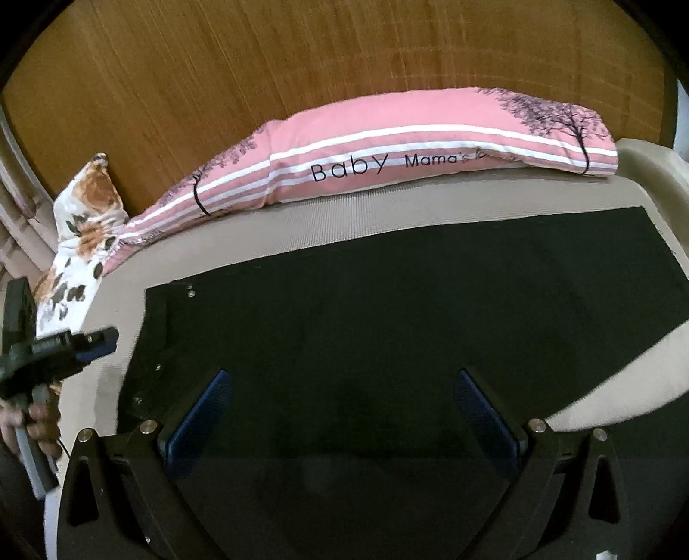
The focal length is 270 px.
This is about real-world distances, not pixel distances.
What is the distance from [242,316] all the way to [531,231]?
31.7cm

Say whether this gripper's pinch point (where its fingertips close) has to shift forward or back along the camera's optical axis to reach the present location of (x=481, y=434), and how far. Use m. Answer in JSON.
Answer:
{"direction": "back", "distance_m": 0.048}

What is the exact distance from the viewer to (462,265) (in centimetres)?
22.8

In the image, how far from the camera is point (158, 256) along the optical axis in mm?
394

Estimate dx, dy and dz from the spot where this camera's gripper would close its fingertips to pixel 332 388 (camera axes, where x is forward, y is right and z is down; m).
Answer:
(0.066, -0.009, 0.037)

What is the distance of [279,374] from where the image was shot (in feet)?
0.689

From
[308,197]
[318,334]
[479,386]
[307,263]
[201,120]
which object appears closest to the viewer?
[479,386]

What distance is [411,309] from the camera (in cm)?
21.7

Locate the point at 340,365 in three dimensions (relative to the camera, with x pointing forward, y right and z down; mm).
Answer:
(205, -2, 58)

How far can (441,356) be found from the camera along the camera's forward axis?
0.189 meters

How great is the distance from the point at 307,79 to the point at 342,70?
63 millimetres

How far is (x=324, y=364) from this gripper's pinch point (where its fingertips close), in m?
0.083

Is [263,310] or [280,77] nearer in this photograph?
[263,310]

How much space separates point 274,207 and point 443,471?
36.4 centimetres

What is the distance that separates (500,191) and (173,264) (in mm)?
480

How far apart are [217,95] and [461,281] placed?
51.8 centimetres

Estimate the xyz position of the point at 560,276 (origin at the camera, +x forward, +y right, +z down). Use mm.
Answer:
(192, 209, -15)

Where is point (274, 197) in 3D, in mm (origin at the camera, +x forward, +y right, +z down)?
(339, -92, -129)

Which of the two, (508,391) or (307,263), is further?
(307,263)

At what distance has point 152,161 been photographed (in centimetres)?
46.1

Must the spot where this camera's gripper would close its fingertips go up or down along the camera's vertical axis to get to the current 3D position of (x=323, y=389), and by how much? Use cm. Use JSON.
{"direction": "down", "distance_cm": 3.8}

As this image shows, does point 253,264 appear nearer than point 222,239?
Yes

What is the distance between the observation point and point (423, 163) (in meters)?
0.278

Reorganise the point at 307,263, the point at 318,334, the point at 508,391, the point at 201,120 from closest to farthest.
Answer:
the point at 508,391
the point at 318,334
the point at 307,263
the point at 201,120

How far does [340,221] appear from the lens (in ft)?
0.999

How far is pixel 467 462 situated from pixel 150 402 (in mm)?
302

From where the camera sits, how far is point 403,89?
0.346m
